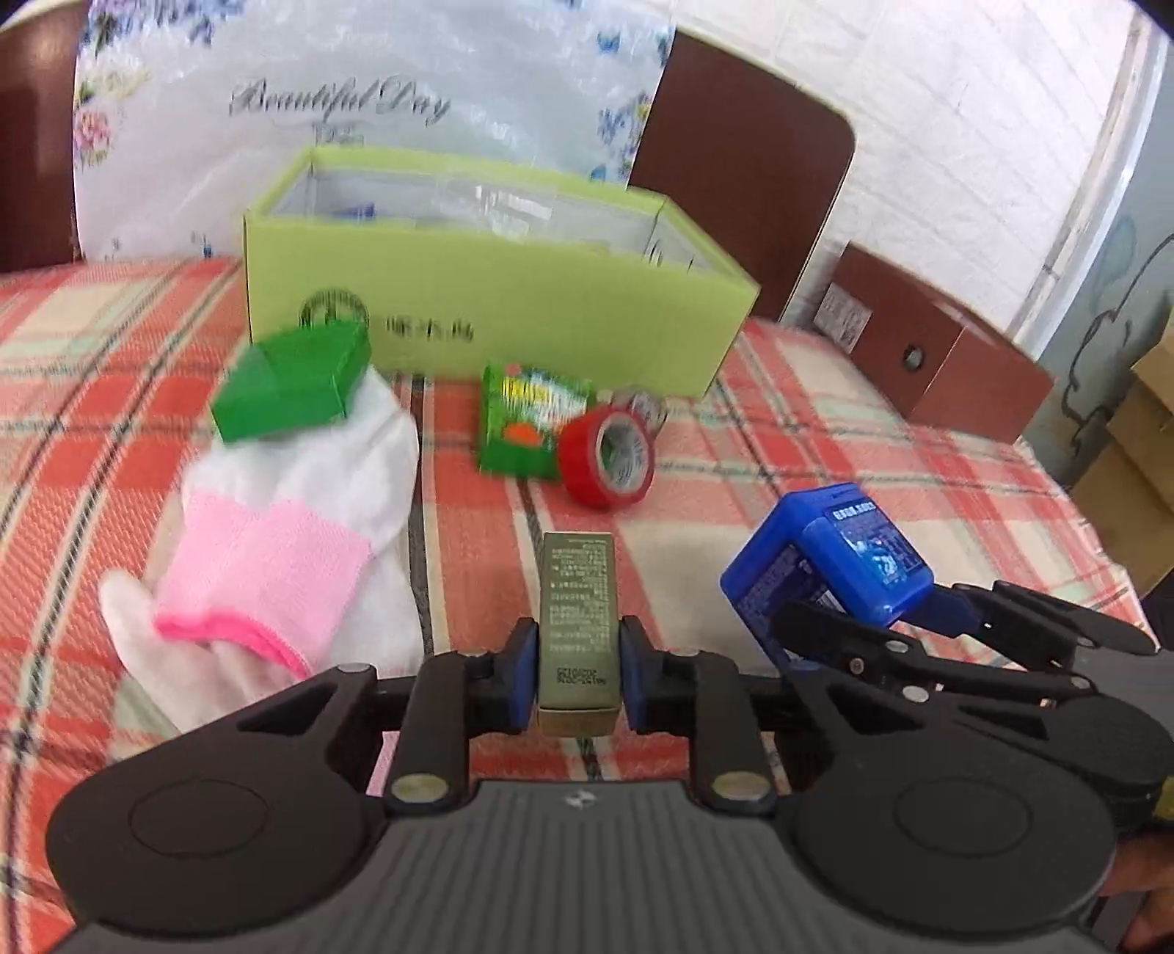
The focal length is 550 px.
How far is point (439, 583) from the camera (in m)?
0.20
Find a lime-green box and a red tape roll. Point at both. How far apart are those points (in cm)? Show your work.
Lime-green box: at (467, 266), depth: about 24.1 cm
Red tape roll: at (605, 448), depth: about 24.8 cm
Offset in the image plane: about 11.0 cm
Depth offset = 24.8 - 24.1 = 0.7 cm
Total distance = sqrt(offset in the image plane^2 + depth offset^2) = sqrt(11.0^2 + 0.7^2) = 11.0 cm
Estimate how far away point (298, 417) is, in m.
0.19
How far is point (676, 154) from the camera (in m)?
0.39
